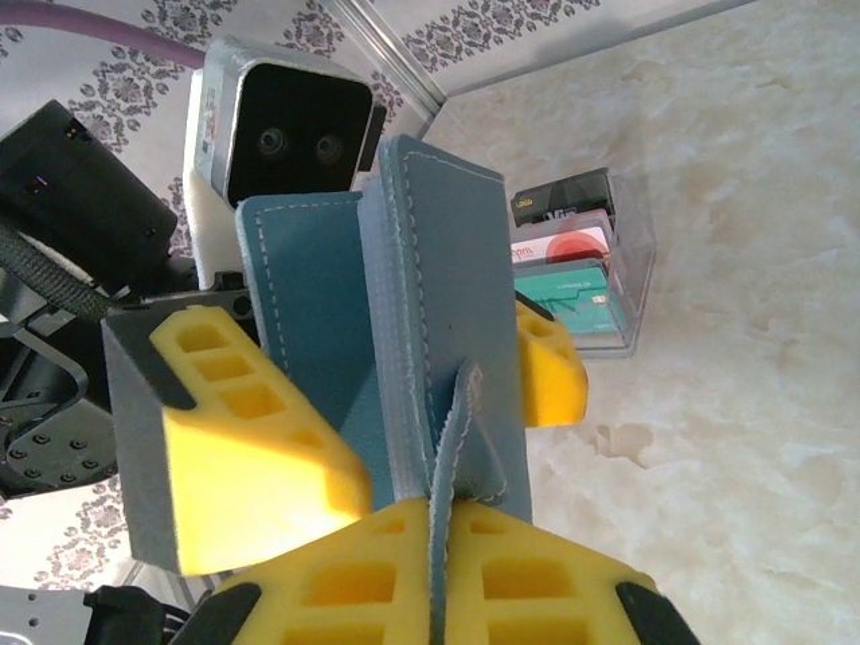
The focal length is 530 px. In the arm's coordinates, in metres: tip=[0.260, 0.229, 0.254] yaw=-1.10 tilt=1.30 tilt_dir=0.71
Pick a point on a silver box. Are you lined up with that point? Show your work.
Silver box: pixel (284, 128)
Spot straight below the gripper: below the picture
Offset right in the picture ≈ -0.018 m
Offset up in the picture ≈ 0.107 m
Picture right, in the arm's axes = (cos(yaw), sin(yaw)) = (cos(-1.10), sin(-1.10)) = (0.454, -0.891)
Picture up, in the arm's axes = (-sin(yaw), cos(yaw)) = (0.891, 0.454)
Move = offset right * picture right + offset up * picture up = -0.018 * (0.454, -0.891) + 0.107 * (0.891, 0.454) = (0.087, 0.065) m
New position = tip + move = (0.260, 0.229) + (0.087, 0.065) = (0.347, 0.294) m
Distance to move = sqrt(0.087^2 + 0.065^2) = 0.109 m
Lined up (within 0.02 m)? 0.109 >= 0.02, so no
